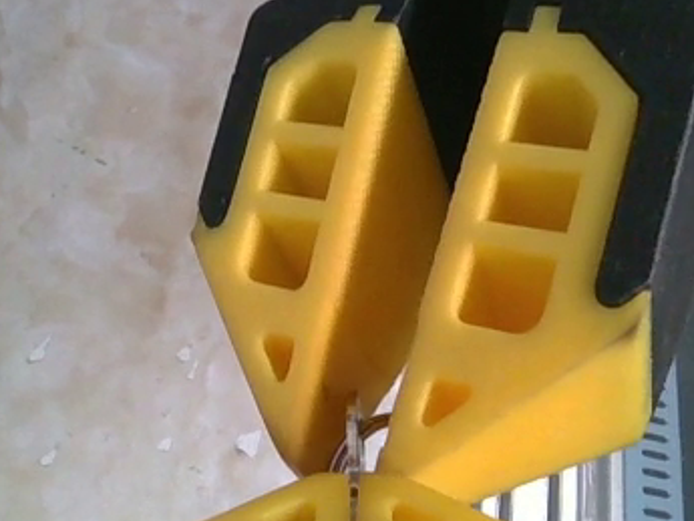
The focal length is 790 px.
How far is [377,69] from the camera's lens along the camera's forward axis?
4.36 inches

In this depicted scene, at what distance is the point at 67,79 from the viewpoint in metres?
0.46

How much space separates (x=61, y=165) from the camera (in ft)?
1.44

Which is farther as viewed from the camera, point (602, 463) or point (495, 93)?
point (602, 463)

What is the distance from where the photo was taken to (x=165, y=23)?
49.5 centimetres

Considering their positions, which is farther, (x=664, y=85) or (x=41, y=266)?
(x=41, y=266)

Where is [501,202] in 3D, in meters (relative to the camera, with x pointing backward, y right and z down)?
(-0.101, 0.020, -0.008)

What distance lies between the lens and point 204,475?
39.8cm

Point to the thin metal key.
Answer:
(357, 439)

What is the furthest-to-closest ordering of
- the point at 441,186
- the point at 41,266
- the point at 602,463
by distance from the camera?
the point at 602,463
the point at 41,266
the point at 441,186

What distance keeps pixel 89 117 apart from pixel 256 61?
365 mm

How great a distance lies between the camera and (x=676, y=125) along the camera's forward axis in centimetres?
9.1

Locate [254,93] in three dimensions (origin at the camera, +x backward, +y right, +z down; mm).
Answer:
(-118, -14, -25)

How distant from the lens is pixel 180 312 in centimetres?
42.6

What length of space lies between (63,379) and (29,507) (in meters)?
0.06

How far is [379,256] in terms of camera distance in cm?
11.5

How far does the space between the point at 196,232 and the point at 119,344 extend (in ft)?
1.03

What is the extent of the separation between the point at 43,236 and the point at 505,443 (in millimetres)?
374
